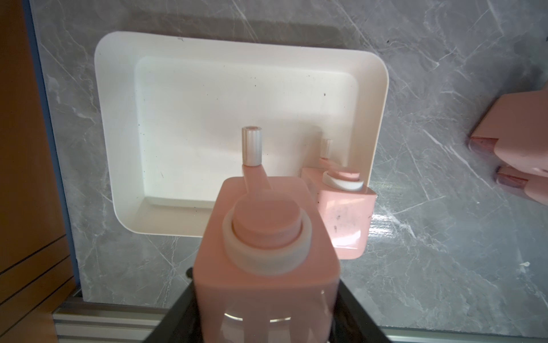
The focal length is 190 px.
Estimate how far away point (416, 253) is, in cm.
26.8
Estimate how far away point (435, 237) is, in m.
0.262
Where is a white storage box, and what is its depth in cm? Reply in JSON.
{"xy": [183, 91], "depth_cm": 21.6}
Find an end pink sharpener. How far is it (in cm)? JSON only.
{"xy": [345, 199], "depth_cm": 16.2}
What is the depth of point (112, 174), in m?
0.197
